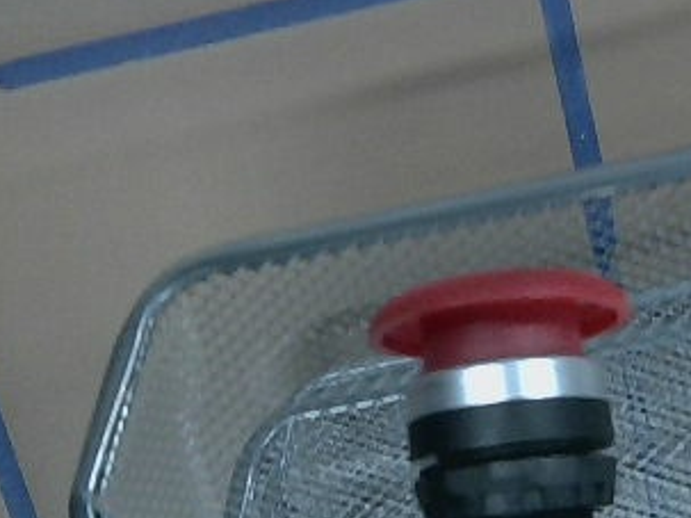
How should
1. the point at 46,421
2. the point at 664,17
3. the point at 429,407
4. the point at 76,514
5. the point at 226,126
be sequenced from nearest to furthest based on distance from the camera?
1. the point at 429,407
2. the point at 76,514
3. the point at 664,17
4. the point at 226,126
5. the point at 46,421

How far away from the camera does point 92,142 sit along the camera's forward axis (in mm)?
386

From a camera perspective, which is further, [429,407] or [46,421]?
[46,421]

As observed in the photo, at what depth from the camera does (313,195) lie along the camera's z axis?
1.246 ft

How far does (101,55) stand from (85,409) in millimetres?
129

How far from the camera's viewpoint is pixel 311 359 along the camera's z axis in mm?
390

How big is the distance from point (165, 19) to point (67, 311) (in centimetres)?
11.1

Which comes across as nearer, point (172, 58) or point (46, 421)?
point (172, 58)

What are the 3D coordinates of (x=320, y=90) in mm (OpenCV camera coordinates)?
(-8, -59, 373)

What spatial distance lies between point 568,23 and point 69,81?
0.174m

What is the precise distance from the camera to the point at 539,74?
363 mm

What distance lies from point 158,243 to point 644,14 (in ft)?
0.619

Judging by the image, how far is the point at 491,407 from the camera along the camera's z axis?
13.9 centimetres

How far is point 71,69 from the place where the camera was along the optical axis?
15.06 inches

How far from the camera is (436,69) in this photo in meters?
0.367

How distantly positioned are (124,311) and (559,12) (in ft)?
0.618

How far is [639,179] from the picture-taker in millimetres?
210

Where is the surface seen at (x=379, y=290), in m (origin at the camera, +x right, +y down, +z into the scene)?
(0.013, 0.012, 0.383)

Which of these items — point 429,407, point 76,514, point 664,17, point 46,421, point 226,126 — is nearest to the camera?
point 429,407

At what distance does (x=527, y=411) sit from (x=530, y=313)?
15mm

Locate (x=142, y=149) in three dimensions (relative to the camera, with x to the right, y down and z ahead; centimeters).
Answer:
(-7.1, -3.8, 38.4)

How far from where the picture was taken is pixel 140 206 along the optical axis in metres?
0.388
